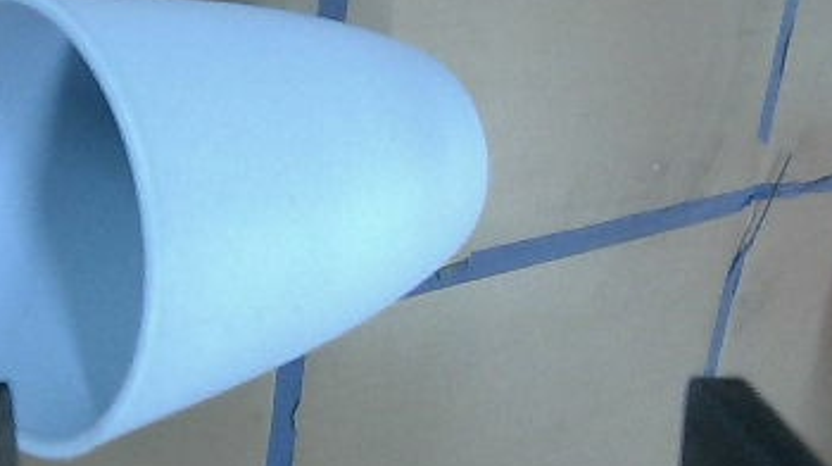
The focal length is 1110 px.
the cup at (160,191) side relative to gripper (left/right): left
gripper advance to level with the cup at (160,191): 1.3 cm
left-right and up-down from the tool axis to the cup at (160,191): left 2.8 cm, up 2.8 cm
